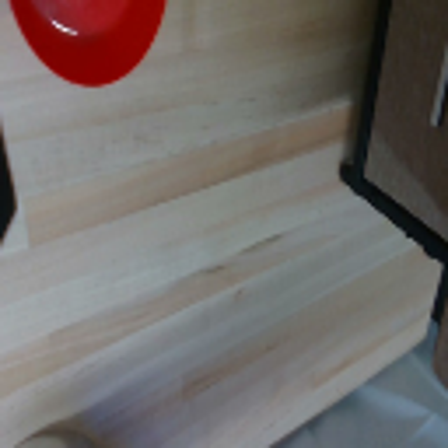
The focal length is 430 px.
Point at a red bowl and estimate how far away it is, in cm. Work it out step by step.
Location: (89, 33)
Edges: (29, 43), (148, 43)
Size in the image = 148 - 29 = 119 px
True size: about 8.3 cm
Distance from the camera = focal length * true size / size in the image = 430 * 8.3 / 119 = 30.0 cm
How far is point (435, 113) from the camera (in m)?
0.44
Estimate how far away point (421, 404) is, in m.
0.82
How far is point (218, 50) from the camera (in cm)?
40.6
